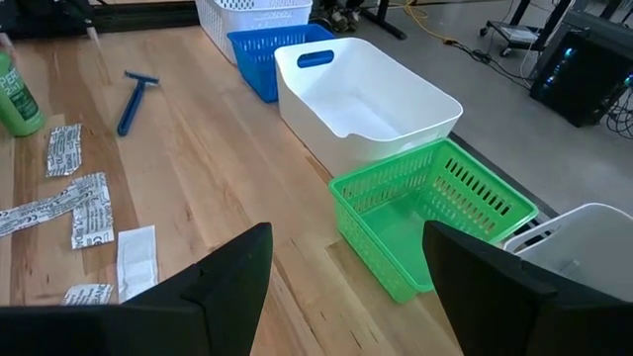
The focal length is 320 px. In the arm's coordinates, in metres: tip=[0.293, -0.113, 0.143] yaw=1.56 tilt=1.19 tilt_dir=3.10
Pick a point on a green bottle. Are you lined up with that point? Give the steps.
Green bottle: pixel (21, 114)
Going straight down, the gripper lands: below the image
Gap right in the image ≈ -0.312 m
Gap up in the image ≈ 0.215 m
Image right, in the arm's axes = (cos(yaw), sin(yaw)) = (cos(1.56), sin(1.56)) = (0.011, 1.000)
Image up, in the arm's axes = (-sin(yaw), cos(yaw)) = (-1.000, 0.011)
Move = gap right · image right + gap up · image up = -0.312 · (0.011, 1.000) + 0.215 · (-1.000, 0.011) = (-0.218, -0.310) m
Target = tip + move = (0.293, -0.113) + (-0.218, -0.310) = (0.075, -0.423) m
Length of the move = √((-0.218)² + (-0.310)²) = 0.379 m
Lined up (within 0.02 m)? 0.379 ≥ 0.02, so no
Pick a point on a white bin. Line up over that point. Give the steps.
White bin: pixel (363, 110)
Going straight down, the gripper lands: below the image
Gap right in the image ≈ 0.058 m
Gap up in the image ≈ 0.330 m
Image right, in the arm's axes = (cos(yaw), sin(yaw)) = (cos(1.56), sin(1.56)) = (0.011, 1.000)
Image up, in the arm's axes = (-sin(yaw), cos(yaw)) = (-1.000, 0.011)
Move = gap right · image right + gap up · image up = 0.058 · (0.011, 1.000) + 0.330 · (-1.000, 0.011) = (-0.329, 0.062) m
Target = tip + move = (0.293, -0.113) + (-0.329, 0.062) = (-0.036, -0.051) m
Length of the move = √((-0.329)² + 0.062²) = 0.335 m
Lined up already (within 0.02 m)? 0.335 ≥ 0.02, so no
